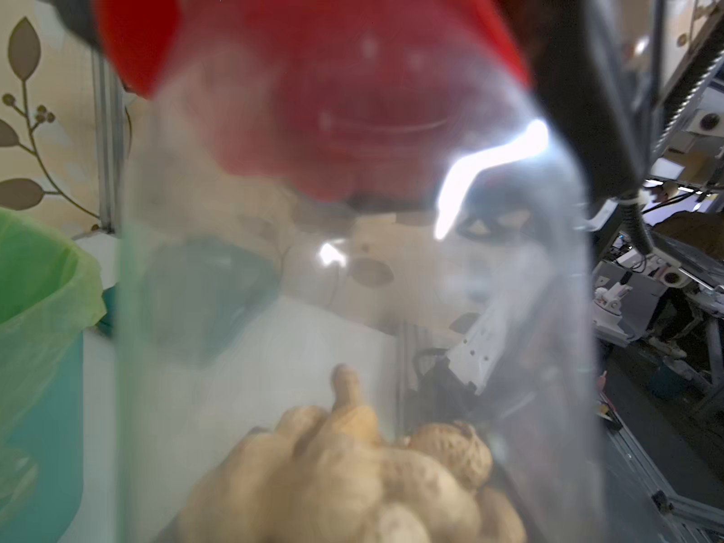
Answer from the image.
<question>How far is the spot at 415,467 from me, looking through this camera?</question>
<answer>2.9 inches.</answer>
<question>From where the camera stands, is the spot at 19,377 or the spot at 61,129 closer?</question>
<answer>The spot at 19,377.</answer>
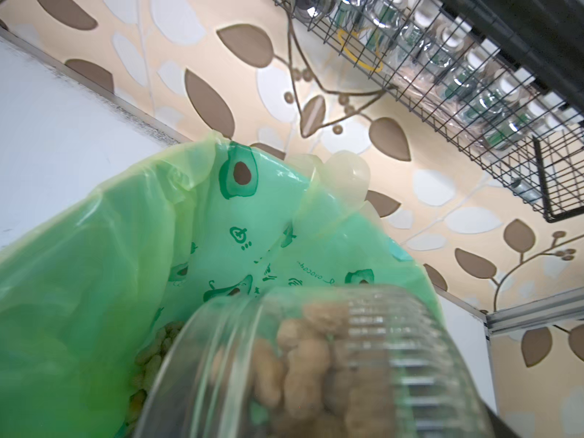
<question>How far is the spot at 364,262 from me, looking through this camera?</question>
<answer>8.0 inches.</answer>
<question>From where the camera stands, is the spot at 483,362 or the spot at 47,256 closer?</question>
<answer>The spot at 47,256.</answer>
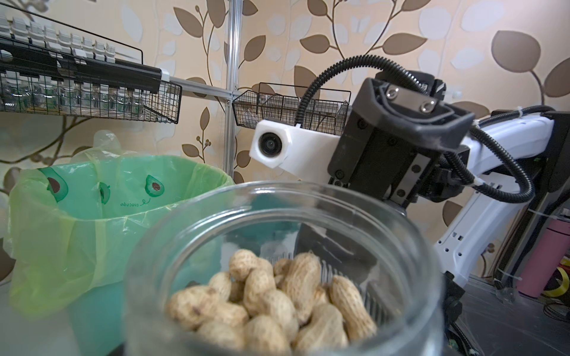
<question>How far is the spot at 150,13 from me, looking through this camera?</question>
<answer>21.1 inches.</answer>
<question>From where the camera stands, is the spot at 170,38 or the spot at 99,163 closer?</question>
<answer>The spot at 99,163.</answer>
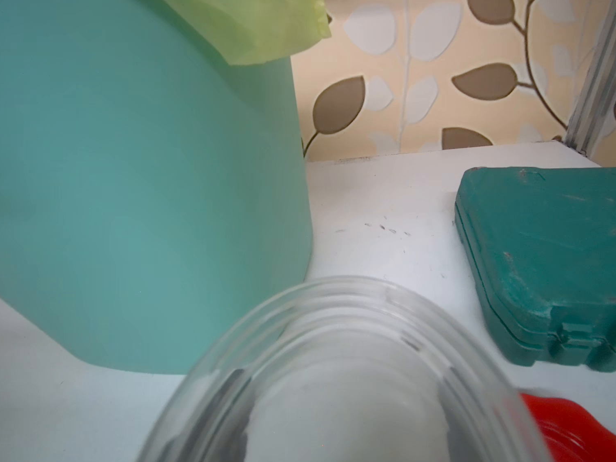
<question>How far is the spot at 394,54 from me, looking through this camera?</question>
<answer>17.0 inches.</answer>
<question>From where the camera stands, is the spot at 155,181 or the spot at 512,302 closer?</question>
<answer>The spot at 155,181.</answer>
